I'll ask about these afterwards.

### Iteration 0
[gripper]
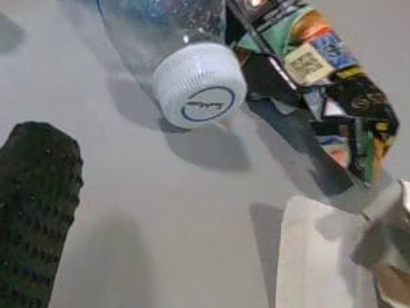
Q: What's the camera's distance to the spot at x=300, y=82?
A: 21.4 centimetres
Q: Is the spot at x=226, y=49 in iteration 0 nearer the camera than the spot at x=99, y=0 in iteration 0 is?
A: yes
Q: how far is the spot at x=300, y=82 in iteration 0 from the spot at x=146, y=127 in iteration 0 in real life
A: 6.7 centimetres

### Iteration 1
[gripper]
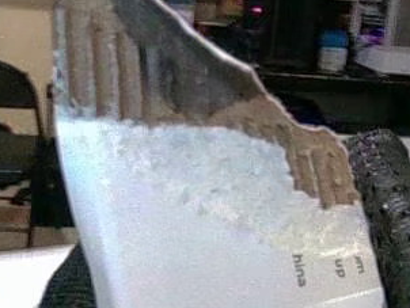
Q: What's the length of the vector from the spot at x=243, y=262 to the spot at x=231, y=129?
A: 1.7 centimetres
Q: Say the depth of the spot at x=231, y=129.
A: 7.1 centimetres

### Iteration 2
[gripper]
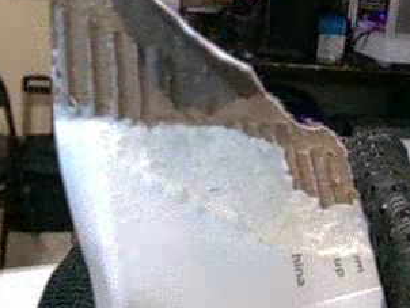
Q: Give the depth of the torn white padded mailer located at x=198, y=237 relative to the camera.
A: 6.6 centimetres
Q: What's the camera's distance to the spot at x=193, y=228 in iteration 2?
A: 6.6 centimetres
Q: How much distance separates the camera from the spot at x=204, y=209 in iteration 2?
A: 6.7 centimetres

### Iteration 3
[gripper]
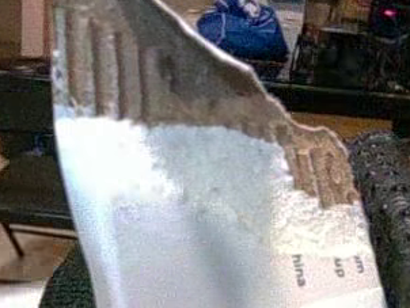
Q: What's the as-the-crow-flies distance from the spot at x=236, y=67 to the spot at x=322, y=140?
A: 1.8 centimetres
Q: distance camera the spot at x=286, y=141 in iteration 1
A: 7.5 centimetres
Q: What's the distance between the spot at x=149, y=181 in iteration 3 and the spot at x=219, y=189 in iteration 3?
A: 0.9 centimetres
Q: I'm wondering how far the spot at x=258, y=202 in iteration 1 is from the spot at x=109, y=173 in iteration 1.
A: 1.9 centimetres
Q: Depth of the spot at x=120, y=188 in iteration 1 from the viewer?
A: 6.4 centimetres
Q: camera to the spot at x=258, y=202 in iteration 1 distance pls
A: 7.0 centimetres
